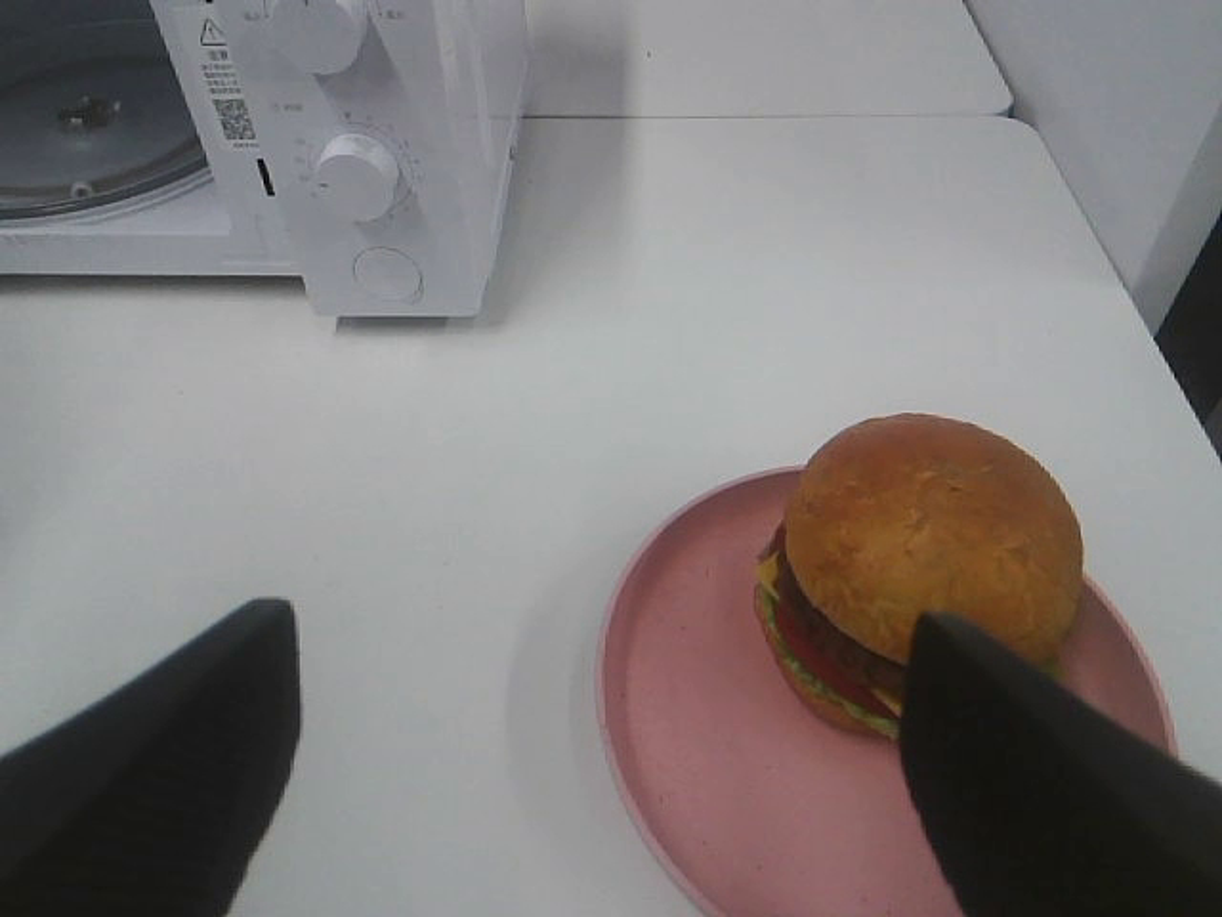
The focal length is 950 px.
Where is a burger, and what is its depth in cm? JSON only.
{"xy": [928, 543], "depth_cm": 29.5}
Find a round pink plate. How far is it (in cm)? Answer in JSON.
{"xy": [688, 719], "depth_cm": 34.9}
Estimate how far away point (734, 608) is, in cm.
38.1
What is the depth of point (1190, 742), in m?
0.35
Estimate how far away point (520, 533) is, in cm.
42.2
